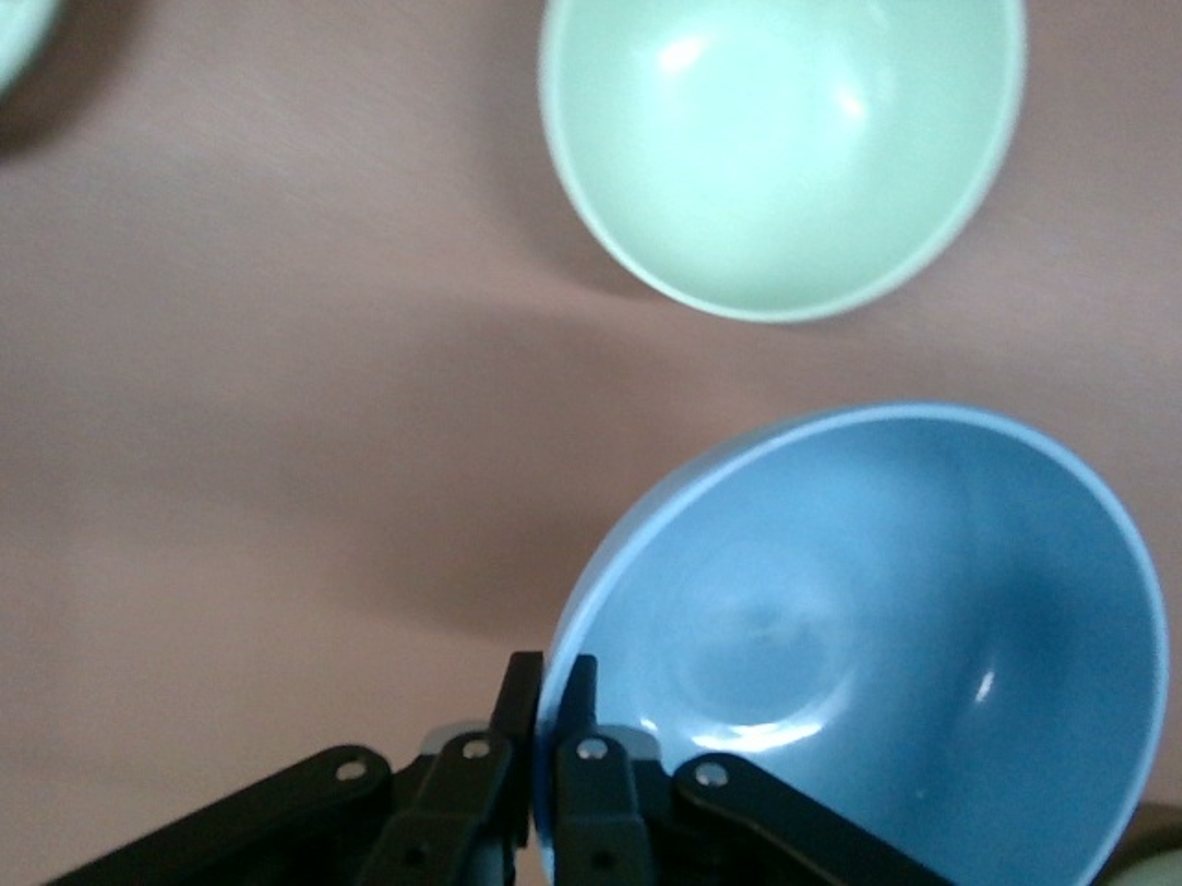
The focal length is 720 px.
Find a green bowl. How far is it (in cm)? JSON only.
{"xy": [772, 157], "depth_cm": 24.9}
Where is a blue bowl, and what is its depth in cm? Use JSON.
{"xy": [892, 604], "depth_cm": 19.1}
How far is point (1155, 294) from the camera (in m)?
0.273
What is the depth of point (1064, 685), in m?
0.168
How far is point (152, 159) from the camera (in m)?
0.257
